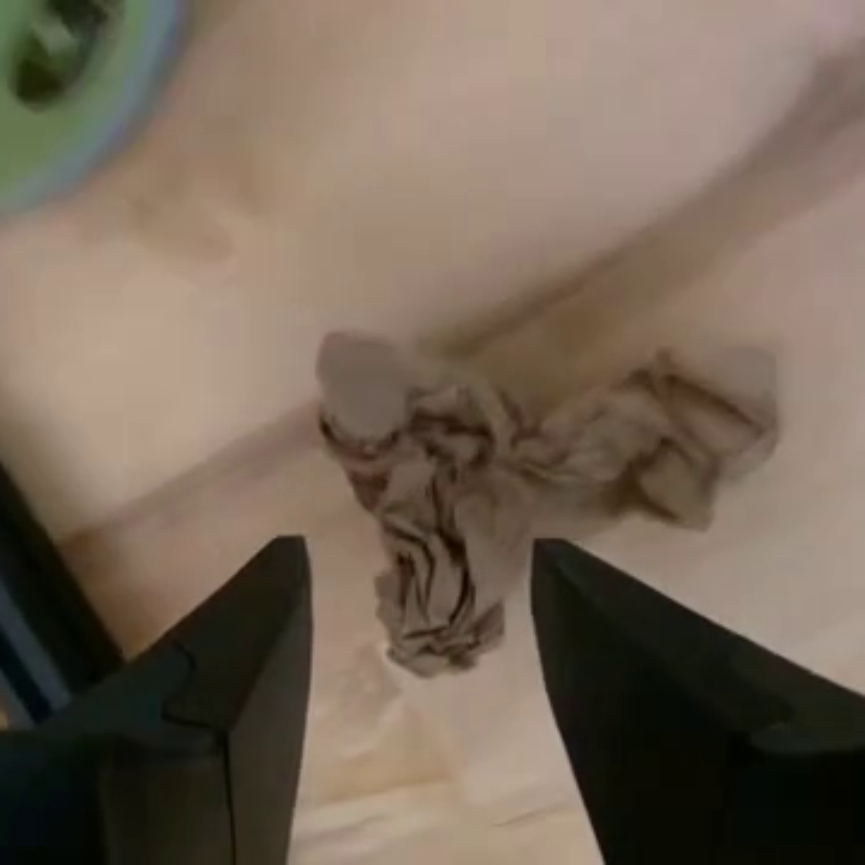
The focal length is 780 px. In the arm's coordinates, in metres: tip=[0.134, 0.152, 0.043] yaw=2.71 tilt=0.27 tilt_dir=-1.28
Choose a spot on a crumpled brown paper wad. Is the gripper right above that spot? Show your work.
Crumpled brown paper wad: at (510, 484)
Where the gripper would land: (447, 528)
Error right in the image ~ 0.010 m
Error up in the image ~ 0.007 m
Image right, in the arm's axes = (cos(yaw), sin(yaw)) = (cos(2.71), sin(2.71)) = (-0.908, 0.418)
Image up, in the arm's axes = (-sin(yaw), cos(yaw)) = (-0.418, -0.908)
Move = error right * image right + error up * image up = 0.010 * (-0.908, 0.418) + 0.007 * (-0.418, -0.908) = (-0.012, -0.002) m
Target = tip + move = (0.134, 0.152) + (-0.012, -0.002) = (0.122, 0.150) m
Distance to move = sqrt((-0.012)**2 + (-0.002)**2) = 0.012 m
Lined up (within 0.02 m)? 0.012 < 0.02, so yes
